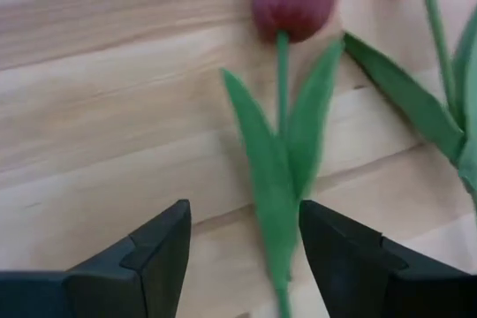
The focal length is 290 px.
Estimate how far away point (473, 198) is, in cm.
15.5
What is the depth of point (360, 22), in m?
0.145
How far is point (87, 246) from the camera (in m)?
0.117
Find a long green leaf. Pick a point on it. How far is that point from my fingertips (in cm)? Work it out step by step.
Where the fingertips would meet: at (247, 211), depth ≈ 11.0 cm
Long green leaf: at (409, 96), depth ≈ 14.1 cm
Ahead = object depth − fingertip depth = 14.1 − 11.0 = 3.1 cm
Right of the fingertips ≈ 8.4 cm
Down from the fingertips ≈ -5.2 cm
Total distance = √(ahead² + right² + down²) = √(3.1² + 8.4² + (-5.2)²) = 10.4 cm
